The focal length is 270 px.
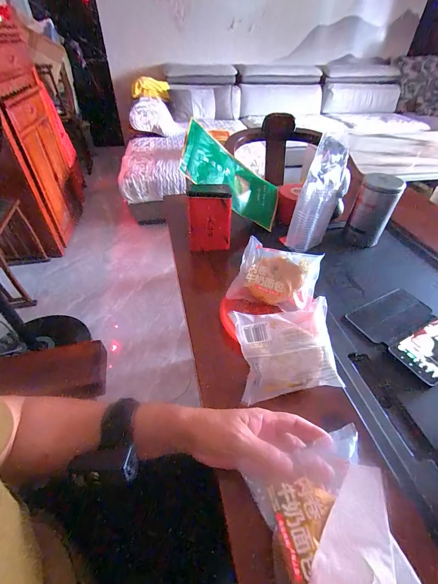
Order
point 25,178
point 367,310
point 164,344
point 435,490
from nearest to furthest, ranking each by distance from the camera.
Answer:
point 435,490
point 367,310
point 164,344
point 25,178

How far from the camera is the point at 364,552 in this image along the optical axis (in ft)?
0.66

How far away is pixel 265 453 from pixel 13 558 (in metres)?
0.23

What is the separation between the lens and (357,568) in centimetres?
19.5

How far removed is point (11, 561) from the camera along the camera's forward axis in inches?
8.53

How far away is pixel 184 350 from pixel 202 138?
0.86 m

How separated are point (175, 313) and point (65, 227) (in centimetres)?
112.3

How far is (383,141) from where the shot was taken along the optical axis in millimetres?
2056

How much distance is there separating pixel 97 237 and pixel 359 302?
1.91m

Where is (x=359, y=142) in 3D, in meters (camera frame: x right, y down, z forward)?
(1.042, -1.115, 2.022)

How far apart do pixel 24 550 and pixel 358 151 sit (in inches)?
94.48

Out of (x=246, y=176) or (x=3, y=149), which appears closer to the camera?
(x=246, y=176)

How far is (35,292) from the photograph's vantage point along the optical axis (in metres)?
1.54

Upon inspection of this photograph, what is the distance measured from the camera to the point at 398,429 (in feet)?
1.21

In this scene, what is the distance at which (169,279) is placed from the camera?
1.54 metres

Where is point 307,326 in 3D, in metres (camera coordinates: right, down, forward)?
(0.119, 0.046, 0.365)

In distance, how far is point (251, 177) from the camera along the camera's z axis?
2.369 feet

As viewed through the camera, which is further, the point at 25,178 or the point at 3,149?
the point at 25,178

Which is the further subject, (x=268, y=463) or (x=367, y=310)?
(x=367, y=310)

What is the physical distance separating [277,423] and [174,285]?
4.102ft

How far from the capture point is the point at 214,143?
2.224 feet

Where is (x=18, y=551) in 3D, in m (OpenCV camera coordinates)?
(-0.168, 0.217, 0.228)

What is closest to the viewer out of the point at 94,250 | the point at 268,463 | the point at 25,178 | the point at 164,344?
the point at 268,463
